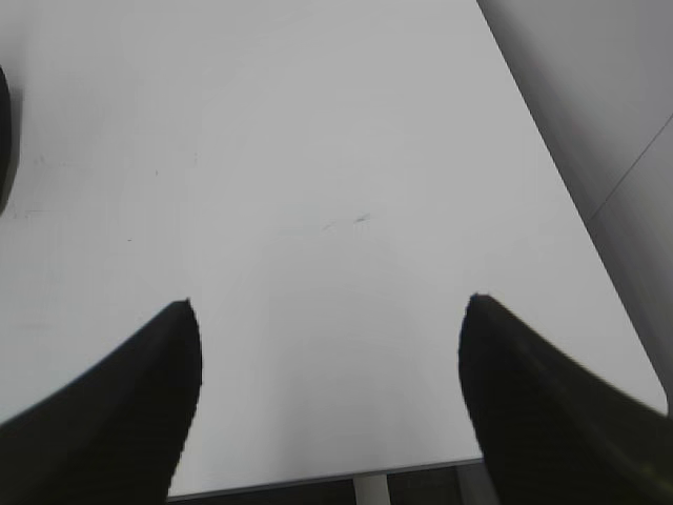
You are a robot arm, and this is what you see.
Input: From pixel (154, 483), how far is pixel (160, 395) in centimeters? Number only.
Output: 1.5
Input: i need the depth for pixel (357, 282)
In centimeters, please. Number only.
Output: 36.6
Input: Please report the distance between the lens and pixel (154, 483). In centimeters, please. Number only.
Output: 9.3
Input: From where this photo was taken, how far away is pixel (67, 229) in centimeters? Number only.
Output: 38.2
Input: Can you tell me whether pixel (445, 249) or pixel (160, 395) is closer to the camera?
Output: pixel (160, 395)
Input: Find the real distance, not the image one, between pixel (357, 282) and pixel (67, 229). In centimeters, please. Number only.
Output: 21.6
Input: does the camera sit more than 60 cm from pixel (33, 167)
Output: No.
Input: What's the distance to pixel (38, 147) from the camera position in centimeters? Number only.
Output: 42.3
